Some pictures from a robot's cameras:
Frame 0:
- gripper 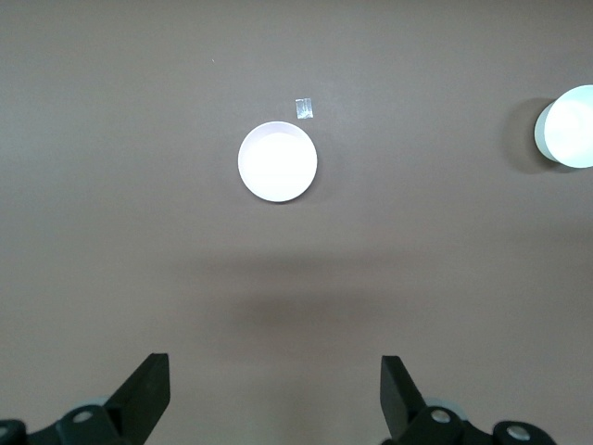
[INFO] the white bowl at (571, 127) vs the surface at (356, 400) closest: The white bowl at (571, 127)
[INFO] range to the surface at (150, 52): 56.3 centimetres
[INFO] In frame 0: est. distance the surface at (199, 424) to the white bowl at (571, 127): 80.7 centimetres
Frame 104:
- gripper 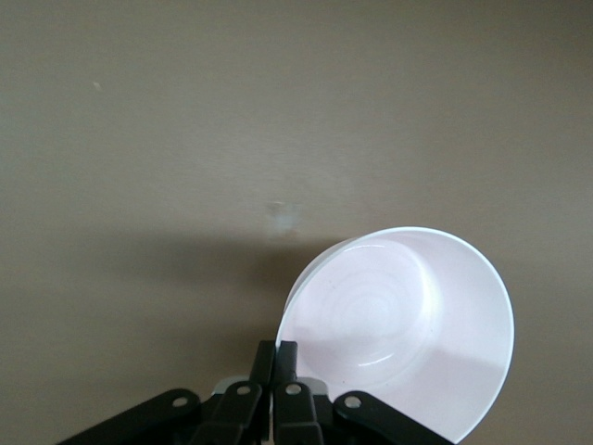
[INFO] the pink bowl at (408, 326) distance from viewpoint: 20.4 centimetres
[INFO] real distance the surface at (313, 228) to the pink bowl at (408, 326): 9.7 centimetres
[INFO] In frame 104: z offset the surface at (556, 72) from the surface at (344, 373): 7.4 centimetres
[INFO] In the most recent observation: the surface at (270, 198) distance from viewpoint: 26.2 centimetres
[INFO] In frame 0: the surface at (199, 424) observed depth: 65.7 centimetres
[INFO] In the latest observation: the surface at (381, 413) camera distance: 10.4 centimetres
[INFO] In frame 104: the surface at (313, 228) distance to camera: 26.5 centimetres
